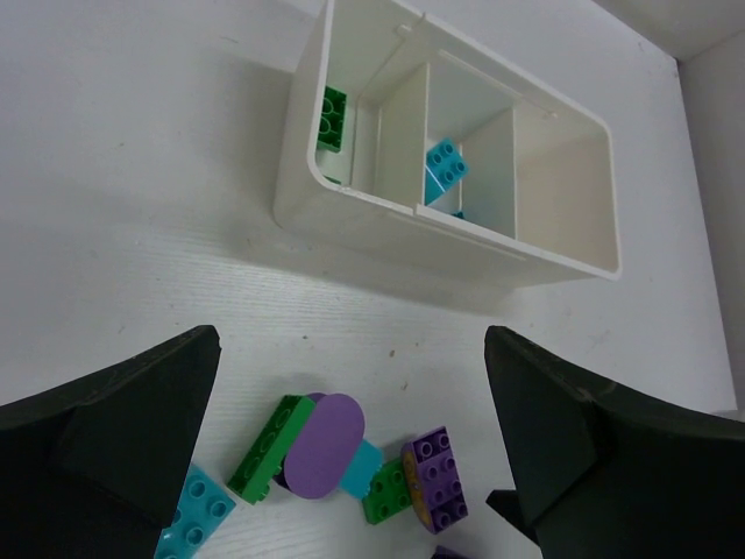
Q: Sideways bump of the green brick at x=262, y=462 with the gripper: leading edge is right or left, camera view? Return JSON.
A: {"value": "left"}
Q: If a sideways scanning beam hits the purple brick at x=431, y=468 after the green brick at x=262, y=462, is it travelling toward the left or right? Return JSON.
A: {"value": "right"}
